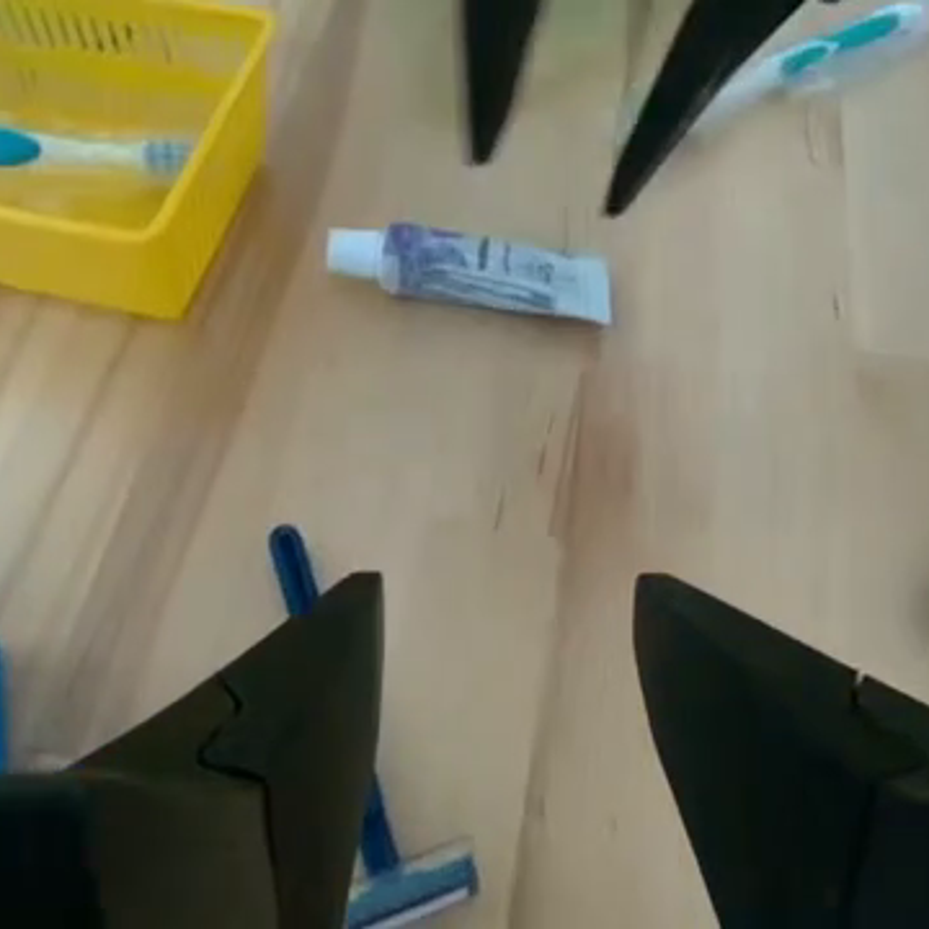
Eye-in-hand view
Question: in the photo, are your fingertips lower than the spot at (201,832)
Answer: No.

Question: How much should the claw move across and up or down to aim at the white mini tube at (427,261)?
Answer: 1.5 centimeters left and 2.5 centimeters up.

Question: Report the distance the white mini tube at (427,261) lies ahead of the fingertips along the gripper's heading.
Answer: Approximately 19.8 centimeters.

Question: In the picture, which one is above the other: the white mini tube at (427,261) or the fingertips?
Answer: The white mini tube at (427,261).

